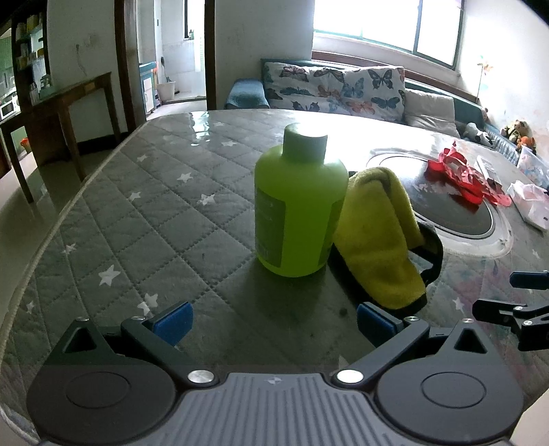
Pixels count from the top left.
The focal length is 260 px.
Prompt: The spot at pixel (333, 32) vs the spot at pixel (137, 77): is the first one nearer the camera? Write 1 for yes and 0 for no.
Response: 0

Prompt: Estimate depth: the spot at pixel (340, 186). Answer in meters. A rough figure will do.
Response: 0.16

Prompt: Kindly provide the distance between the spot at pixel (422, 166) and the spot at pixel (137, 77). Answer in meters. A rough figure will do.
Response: 2.40

